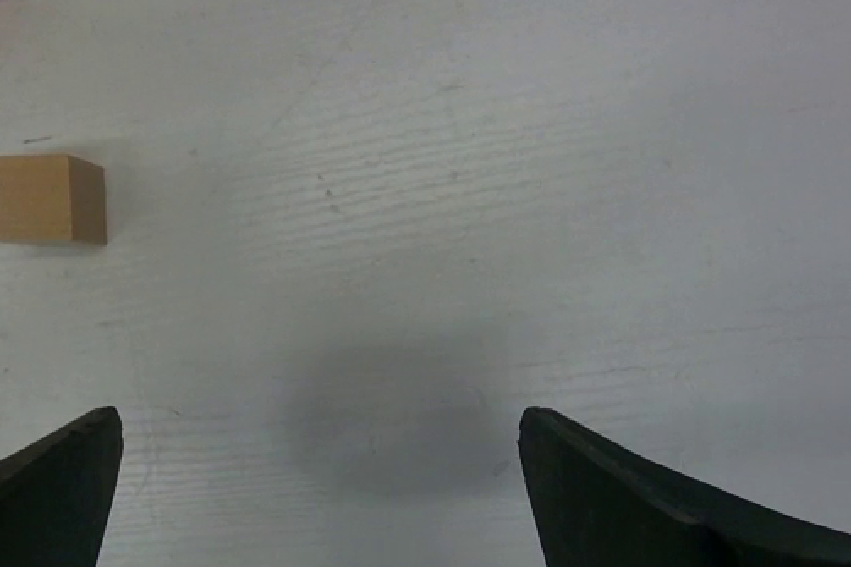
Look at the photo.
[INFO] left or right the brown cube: left
